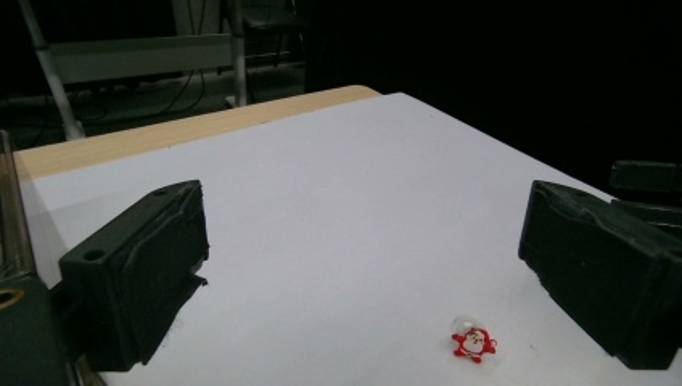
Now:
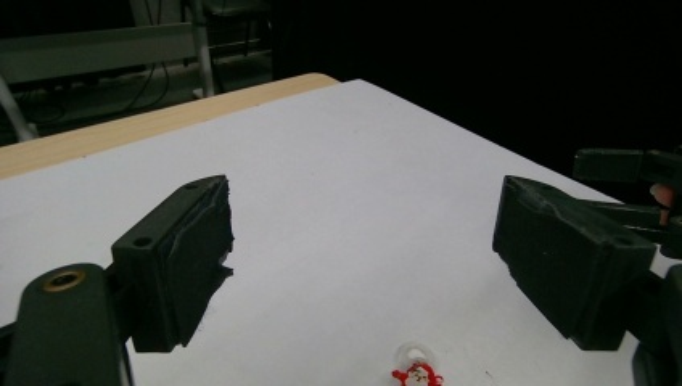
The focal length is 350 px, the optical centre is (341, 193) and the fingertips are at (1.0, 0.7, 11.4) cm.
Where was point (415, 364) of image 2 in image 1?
[473, 328]
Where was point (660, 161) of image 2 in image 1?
out of view
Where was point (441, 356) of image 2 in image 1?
[490, 329]
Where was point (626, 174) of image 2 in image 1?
[660, 185]
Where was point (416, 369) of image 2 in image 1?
[474, 332]
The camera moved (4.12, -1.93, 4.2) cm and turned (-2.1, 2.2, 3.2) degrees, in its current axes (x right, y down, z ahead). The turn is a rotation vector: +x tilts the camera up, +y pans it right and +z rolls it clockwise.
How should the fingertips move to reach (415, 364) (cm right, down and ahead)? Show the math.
Match in image 1: (473, 328)
Lens distortion: small
Corrected for the turn = (473, 328) rotated by (2.1, -2.2, -3.2) degrees = (463, 305)
Shift in y = 305 − 364 = -59 px
Pixels from centre = 305 − 193 = 112 px
Depth = (focal length × move down − pixels from centre × move ahead) / shift = (350 × (-1.93) − 112 × 4.2) / (-59) = (-675.5 − 470.4) / (-59) = -1145.9 / (-59) = 19.4 cm
Right of the camera = (x − centre x) × depth / focal length = (415 − 341) × 19.4 / 350 = 4.1 cm
Down from the camera = (y − centre y) × depth / focal length = (364 − 193) × 19.4 / 350 = 9.5 cm
Offset = (right, down, depth) − fingertips = (4.1, 9.5, 19.4) − (1.0, 0.7, 11.4) = (3.1, 8.8, 8.0) cm
Would the fingertips close on that exact spot? no
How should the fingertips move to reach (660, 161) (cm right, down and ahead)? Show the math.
Match in image 1: out of view, so can't triangulate
Depth ≈ 23.6 cm
Right of the camera ≈ 21.7 cm
Down from the camera ≈ -2.2 cm
Offset = (right, down, depth) − fingertips = (21.7, -2.2, 23.6) − (1.0, 0.7, 11.4) = (20.7, -2.9, 12.2) cm
Would the fingertips close on that exact spot? no
